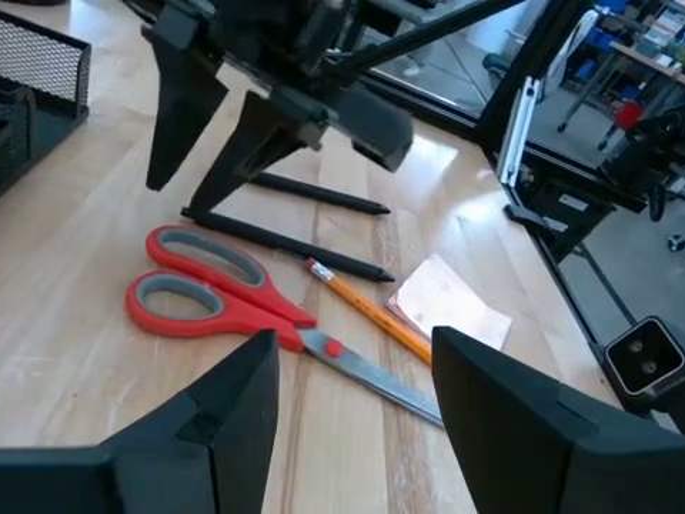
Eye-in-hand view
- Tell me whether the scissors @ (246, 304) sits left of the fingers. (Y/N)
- Y
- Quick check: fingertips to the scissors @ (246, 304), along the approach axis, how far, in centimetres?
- 12cm
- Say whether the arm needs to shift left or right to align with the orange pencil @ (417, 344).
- right
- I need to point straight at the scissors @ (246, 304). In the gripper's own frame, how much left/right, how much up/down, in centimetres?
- 4cm to the left, 5cm down
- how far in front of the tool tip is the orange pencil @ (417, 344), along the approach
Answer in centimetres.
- 14cm
